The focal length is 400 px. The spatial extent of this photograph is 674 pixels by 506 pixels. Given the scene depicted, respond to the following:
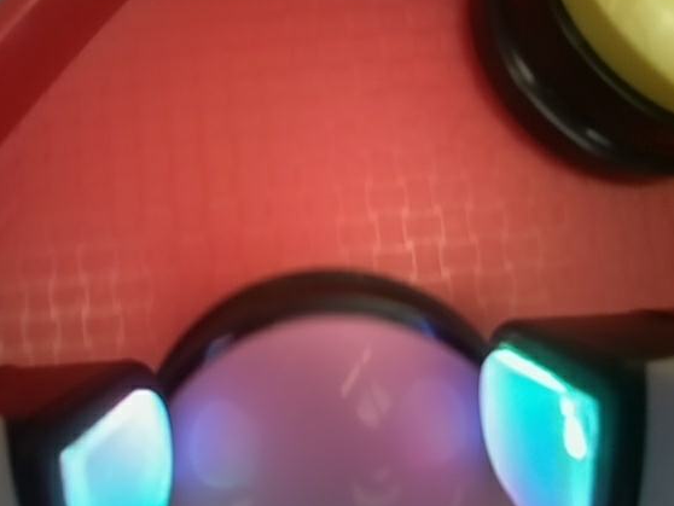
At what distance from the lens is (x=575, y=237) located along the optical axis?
0.099 meters

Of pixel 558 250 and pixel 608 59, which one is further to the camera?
pixel 558 250

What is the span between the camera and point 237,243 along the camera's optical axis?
0.094 meters

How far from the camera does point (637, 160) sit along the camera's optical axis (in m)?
0.092

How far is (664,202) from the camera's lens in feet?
0.331

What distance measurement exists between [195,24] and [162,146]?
0.101 feet

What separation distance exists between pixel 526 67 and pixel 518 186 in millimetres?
28

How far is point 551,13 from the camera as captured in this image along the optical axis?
0.079 metres

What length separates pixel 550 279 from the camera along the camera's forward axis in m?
0.099

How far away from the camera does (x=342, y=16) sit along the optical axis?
0.311 ft

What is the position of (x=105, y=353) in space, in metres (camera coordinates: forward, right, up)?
(0.091, -0.055, -0.024)

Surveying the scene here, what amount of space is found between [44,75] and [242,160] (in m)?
0.054

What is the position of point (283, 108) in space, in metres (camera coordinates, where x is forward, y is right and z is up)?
(0.094, -0.013, 0.035)

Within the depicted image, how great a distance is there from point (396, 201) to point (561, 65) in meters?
0.047

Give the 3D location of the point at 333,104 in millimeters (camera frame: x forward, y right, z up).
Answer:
(95, -1, 36)

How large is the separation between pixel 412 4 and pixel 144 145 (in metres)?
0.074

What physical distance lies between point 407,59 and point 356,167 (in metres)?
0.030

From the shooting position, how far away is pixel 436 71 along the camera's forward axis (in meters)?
0.097

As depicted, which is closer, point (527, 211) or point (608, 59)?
point (608, 59)

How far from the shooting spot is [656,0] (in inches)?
2.65
